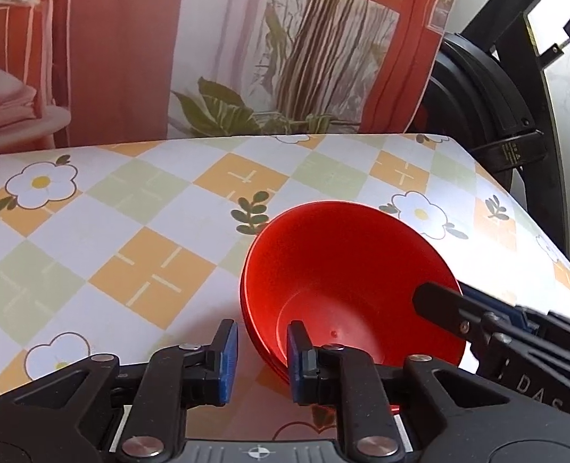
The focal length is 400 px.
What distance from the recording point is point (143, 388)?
7.7 cm

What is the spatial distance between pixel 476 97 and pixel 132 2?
555mm

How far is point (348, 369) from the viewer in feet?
0.30

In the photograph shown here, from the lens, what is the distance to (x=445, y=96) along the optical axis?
64.7cm

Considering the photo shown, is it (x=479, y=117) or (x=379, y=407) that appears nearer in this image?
(x=379, y=407)

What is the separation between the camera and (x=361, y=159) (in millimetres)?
377

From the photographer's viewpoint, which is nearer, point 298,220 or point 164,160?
point 298,220

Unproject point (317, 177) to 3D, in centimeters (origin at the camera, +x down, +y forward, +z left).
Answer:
(-4.5, 33.6, -2.8)

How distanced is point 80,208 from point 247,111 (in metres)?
0.28

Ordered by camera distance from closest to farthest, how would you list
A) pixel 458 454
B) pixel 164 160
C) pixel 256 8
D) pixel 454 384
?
pixel 458 454, pixel 454 384, pixel 164 160, pixel 256 8

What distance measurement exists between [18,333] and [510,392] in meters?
0.22

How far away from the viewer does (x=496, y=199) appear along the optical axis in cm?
39.9

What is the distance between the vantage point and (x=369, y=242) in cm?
20.7

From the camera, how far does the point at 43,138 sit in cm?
36.4

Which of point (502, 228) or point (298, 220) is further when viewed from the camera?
point (502, 228)

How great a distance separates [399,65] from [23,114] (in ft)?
1.60

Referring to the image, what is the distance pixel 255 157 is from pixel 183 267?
0.441ft

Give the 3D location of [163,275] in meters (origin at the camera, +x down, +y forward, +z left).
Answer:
(0.026, 0.231, 0.073)

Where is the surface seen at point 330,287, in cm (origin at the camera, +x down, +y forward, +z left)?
(3.0, 21.3, -2.5)

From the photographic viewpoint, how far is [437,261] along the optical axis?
0.19 metres

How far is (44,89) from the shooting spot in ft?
1.10

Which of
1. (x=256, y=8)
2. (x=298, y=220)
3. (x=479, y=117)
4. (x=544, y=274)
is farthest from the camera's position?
(x=479, y=117)

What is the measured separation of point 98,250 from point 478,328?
216mm
